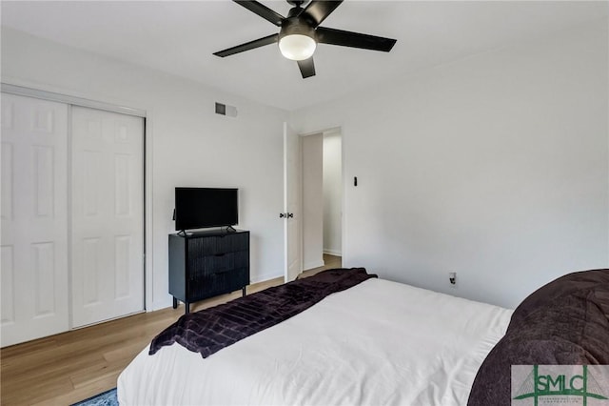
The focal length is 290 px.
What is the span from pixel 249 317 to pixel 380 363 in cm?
67

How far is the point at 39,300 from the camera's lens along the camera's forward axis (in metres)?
2.47

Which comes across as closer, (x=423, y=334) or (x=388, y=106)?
(x=423, y=334)

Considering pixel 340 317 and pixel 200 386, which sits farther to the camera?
pixel 340 317

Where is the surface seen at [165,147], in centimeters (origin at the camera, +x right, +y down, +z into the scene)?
(-150, -60, 314)

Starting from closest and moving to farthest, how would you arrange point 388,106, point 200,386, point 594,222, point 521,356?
point 521,356 → point 200,386 → point 594,222 → point 388,106

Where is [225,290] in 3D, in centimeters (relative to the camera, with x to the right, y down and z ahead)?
(-89, 97, 326)

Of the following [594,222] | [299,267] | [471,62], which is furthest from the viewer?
[299,267]

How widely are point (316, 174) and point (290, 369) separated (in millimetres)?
3959

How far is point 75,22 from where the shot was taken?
2.20 m

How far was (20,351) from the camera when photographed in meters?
2.27

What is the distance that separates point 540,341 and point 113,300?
10.9 feet

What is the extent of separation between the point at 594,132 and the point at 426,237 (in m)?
1.52

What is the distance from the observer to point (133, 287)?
3000 mm

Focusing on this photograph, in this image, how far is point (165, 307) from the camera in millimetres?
3172

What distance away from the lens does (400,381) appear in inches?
38.3

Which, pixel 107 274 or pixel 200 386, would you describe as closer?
pixel 200 386

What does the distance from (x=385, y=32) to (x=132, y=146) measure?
2602 mm

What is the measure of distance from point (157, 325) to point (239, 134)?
238 centimetres

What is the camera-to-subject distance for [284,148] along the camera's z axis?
344cm

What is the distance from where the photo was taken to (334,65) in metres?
2.90

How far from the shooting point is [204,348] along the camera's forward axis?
1.19m

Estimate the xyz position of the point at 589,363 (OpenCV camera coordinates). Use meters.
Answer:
(0.59, 0.33, 0.60)
